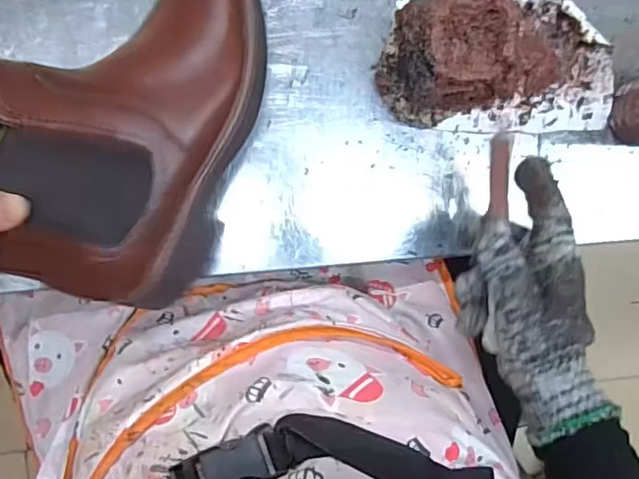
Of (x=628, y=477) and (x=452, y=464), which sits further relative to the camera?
(x=628, y=477)

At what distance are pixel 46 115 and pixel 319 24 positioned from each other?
0.771 ft

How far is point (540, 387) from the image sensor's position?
35.9 cm

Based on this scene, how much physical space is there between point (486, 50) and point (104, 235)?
0.29 metres

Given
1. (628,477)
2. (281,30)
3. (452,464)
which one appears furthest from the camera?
(281,30)

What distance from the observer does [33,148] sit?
0.32 m

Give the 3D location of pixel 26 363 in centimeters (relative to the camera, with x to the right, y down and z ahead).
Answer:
(-23.9, 10.2, 46.8)

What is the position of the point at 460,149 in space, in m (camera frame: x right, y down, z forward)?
(0.121, -0.077, 0.480)

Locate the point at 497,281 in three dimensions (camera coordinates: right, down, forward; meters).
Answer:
(0.121, 0.029, 0.374)

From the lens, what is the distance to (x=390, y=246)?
483mm

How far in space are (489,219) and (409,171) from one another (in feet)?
0.31

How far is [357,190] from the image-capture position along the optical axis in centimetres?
47.7

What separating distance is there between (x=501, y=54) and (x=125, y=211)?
27.5 cm

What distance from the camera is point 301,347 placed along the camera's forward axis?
0.36 meters

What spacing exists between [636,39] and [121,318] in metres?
0.51

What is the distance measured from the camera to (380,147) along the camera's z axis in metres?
0.47

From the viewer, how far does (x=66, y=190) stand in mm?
335

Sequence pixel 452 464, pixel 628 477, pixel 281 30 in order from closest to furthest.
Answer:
pixel 452 464
pixel 628 477
pixel 281 30

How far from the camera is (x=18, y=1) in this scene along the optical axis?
445 millimetres

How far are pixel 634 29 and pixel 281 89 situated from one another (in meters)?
0.32

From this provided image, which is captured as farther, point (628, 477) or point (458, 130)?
point (458, 130)

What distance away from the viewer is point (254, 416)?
31.5cm
